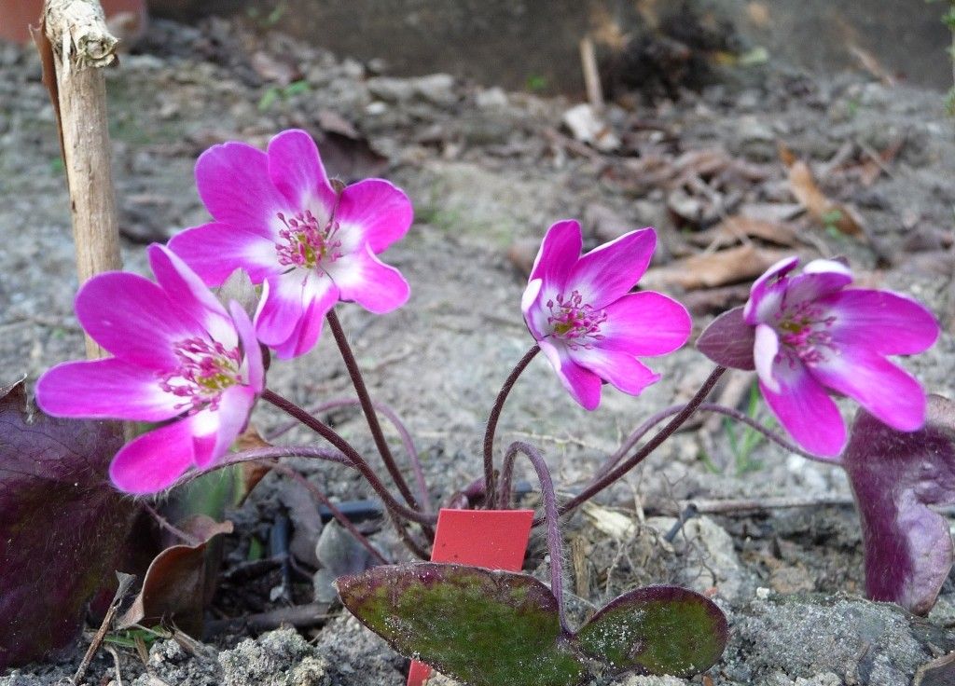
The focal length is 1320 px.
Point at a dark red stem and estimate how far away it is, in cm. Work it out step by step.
Pixel: (369, 409)
Edges: (329, 310), (413, 509)
Apparent size = √((413 − 329)² + (509 − 310)²) = 216 px
Actual size ≈ 2.9 cm
Distance from the camera = focal length × actual size ÷ apparent size = 1320 × 2.9 ÷ 216 = 17.7 cm
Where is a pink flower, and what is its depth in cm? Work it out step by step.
Pixel: (160, 370)
Edges: (149, 248), (175, 479)
Apparent size = √((175 − 149)² + (479 − 248)²) = 232 px
Actual size ≈ 2.9 cm
Distance from the camera = focal length × actual size ÷ apparent size = 1320 × 2.9 ÷ 232 = 16.5 cm
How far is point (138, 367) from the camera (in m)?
0.165
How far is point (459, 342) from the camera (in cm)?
25.5
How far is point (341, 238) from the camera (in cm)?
17.4
